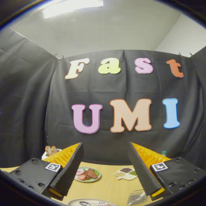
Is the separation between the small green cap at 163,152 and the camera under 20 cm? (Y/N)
N
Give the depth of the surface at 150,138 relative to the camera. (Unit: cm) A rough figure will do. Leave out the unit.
62
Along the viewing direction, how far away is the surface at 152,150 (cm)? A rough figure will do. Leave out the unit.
59
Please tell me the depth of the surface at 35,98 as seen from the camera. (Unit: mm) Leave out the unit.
783
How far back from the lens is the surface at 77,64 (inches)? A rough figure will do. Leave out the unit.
37
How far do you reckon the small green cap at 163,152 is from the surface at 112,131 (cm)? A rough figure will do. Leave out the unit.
43
